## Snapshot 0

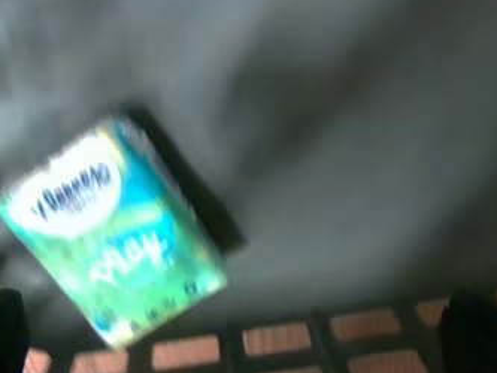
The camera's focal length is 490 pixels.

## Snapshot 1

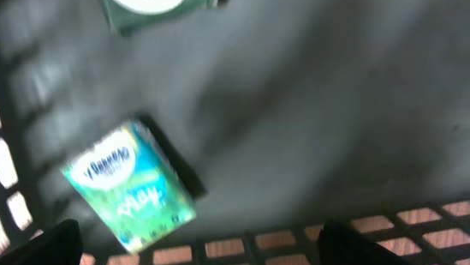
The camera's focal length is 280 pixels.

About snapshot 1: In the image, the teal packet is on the left.
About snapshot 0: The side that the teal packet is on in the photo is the left.
